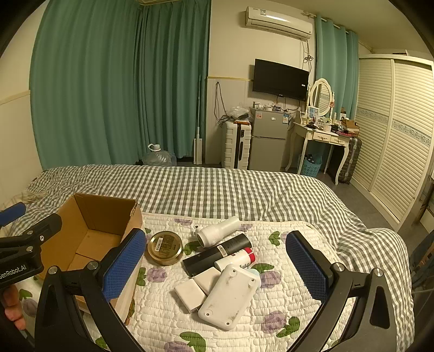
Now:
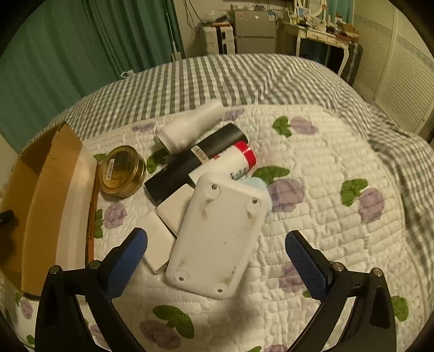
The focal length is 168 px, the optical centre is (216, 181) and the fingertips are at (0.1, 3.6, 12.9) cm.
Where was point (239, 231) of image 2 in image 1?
[243, 293]
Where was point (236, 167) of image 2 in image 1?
[243, 262]
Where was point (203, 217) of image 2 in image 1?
[226, 284]
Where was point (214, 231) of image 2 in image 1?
[231, 292]
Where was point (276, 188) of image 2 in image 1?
[264, 276]
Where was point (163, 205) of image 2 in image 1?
[198, 276]
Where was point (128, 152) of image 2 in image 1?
[174, 237]
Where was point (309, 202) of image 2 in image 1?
[283, 284]
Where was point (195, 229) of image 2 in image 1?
[222, 290]
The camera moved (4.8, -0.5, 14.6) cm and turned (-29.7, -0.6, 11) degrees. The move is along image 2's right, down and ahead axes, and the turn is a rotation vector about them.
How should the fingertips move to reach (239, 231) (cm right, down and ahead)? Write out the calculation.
In image 1: (243, 293)
Lens distortion: too large to triangulate
Estimated depth ≈ 13.6 cm
Right of the camera ≈ 1.9 cm
Down from the camera ≈ 4.3 cm
Offset = (right, down, depth) - fingertips = (1.9, 4.3, 13.6) - (0.1, 3.6, 12.9) = (1.8, 0.7, 0.7) cm
If I closed now, would that point be between the fingertips? yes
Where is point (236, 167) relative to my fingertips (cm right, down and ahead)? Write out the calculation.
In image 1: (243, 262)
Lens distortion: too large to triangulate
Estimated depth ≈ 19.1 cm
Right of the camera = (x - centre x) * depth / focal length = (236 - 216) * 19.1 / 168 = 2.3 cm
Down from the camera = (y - centre y) * depth / focal length = (167 - 181) * 19.1 / 168 = -1.6 cm
Offset = (right, down, depth) - fingertips = (2.3, -1.6, 19.1) - (0.1, 3.6, 12.9) = (2.2, -5.2, 6.2) cm
If I closed now, would that point be between the fingertips? no
